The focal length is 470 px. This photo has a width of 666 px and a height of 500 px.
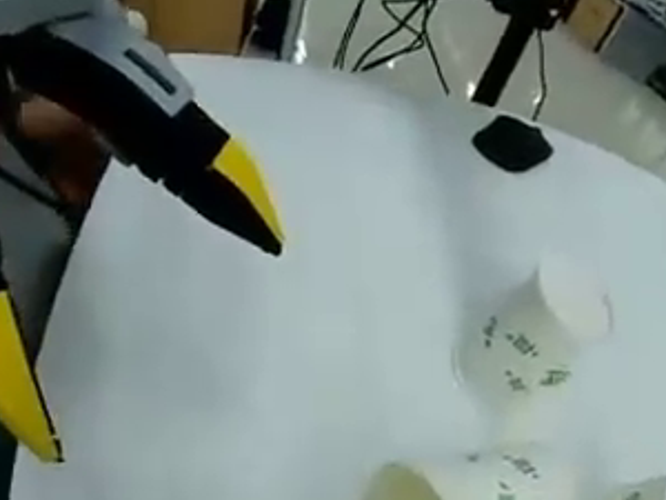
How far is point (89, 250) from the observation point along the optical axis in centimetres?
27.0

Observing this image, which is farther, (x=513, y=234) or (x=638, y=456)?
(x=513, y=234)

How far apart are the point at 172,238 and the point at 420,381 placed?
0.179 m

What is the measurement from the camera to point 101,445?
0.641 ft

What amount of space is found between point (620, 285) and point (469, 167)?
0.586 feet

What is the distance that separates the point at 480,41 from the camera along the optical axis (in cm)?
291.2

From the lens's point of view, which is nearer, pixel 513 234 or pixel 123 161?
pixel 123 161

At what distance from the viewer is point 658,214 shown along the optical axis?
0.501m

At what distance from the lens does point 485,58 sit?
2682mm

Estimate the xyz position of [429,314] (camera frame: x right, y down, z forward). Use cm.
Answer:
(6.2, 4.1, 29.5)

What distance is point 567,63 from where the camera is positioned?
3262mm

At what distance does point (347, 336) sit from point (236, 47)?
1.728m

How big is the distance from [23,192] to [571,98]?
3.180m

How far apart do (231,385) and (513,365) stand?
0.500 feet

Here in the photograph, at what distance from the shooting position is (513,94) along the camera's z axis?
242.4 centimetres

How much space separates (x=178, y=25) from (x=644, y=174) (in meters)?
1.650

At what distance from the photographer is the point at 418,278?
1.025ft

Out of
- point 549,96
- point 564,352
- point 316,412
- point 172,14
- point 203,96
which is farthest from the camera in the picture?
point 549,96

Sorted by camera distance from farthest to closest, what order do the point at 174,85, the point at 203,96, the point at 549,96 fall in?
1. the point at 549,96
2. the point at 203,96
3. the point at 174,85

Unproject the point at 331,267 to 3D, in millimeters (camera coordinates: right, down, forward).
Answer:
(-1, 11, 301)

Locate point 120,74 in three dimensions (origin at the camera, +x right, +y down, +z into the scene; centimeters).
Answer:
(-7.8, -7.0, 15.5)

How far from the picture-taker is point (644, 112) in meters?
3.247

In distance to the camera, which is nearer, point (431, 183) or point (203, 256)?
point (203, 256)
